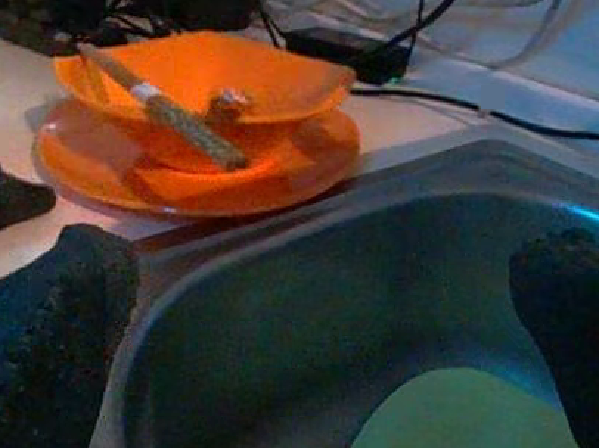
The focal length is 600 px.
- depth separation the spot at pixel (490, 161) to the power strip seen at (42, 9): 133 millimetres.
- camera proximity the spot at pixel (546, 205) vs the spot at pixel (278, 282): The spot at pixel (278, 282).
- the spot at pixel (257, 285) vs the spot at pixel (586, 65) nearer camera: The spot at pixel (257, 285).
- depth of the spot at pixel (173, 49): 456 millimetres.
- spatial distance the spot at pixel (25, 413) to the power strip seen at (42, 9): 608 millimetres.
- distance the spot at pixel (490, 161) to the spot at pixel (278, 282): 201 millimetres.
